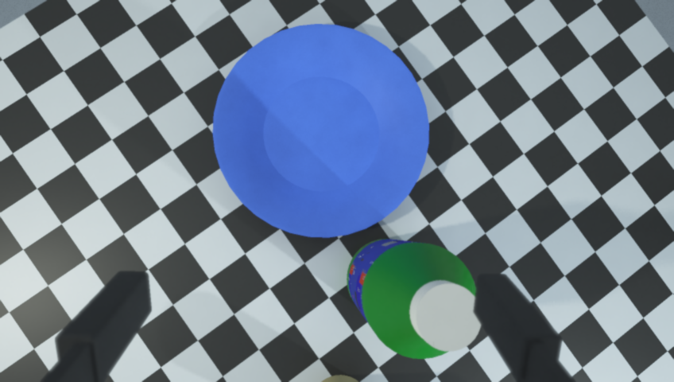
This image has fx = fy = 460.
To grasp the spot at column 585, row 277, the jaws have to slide right.
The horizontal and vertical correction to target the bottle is five centimetres right and five centimetres down.
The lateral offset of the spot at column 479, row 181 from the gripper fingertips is thirteen centimetres right.
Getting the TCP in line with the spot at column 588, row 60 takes twenty-three centimetres right and six centimetres up.
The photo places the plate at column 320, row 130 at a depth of thirty-seven centimetres.
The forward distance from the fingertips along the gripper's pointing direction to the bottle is eight centimetres.
